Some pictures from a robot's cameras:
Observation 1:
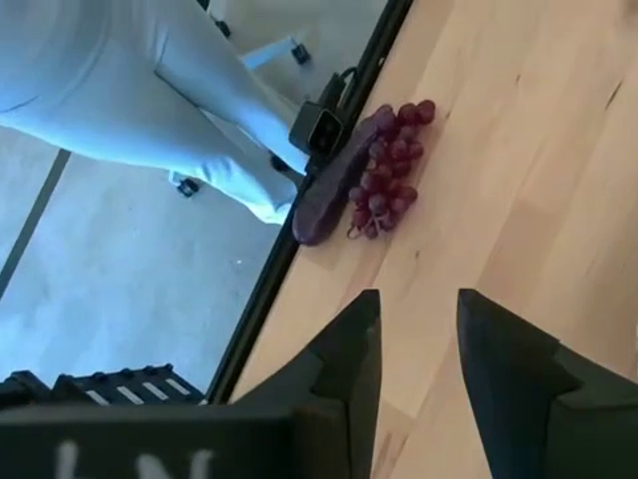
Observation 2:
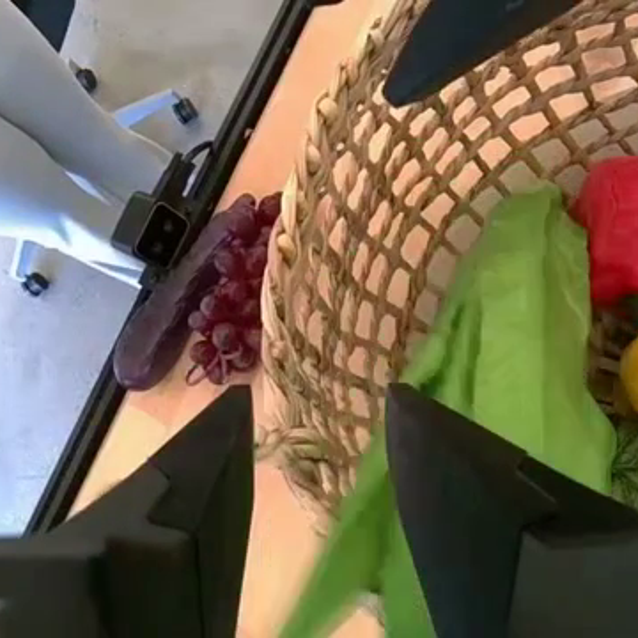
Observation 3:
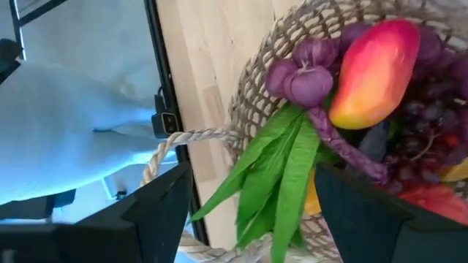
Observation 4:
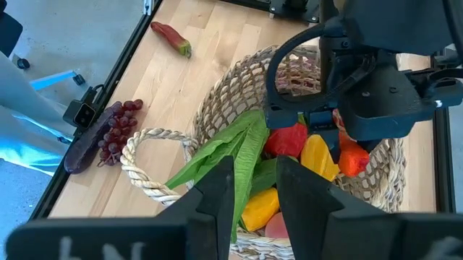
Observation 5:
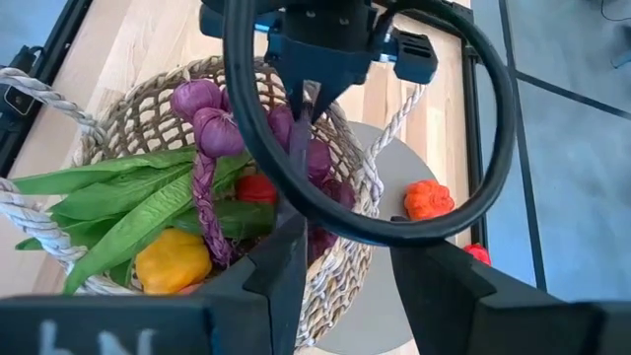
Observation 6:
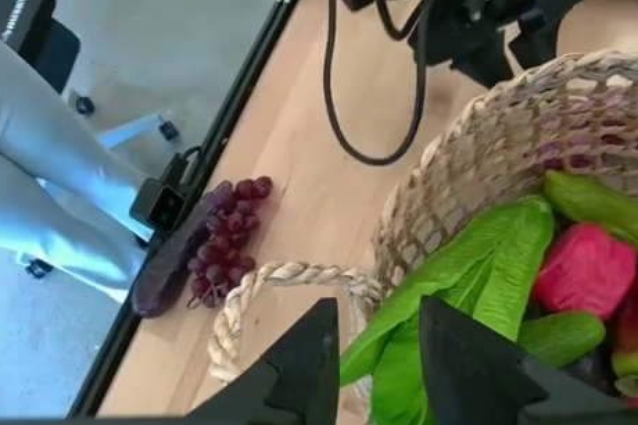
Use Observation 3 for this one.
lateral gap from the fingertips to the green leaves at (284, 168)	0.05 m right.
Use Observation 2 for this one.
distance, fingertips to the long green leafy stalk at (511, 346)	0.12 m.
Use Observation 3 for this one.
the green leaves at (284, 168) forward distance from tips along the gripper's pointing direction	0.13 m.
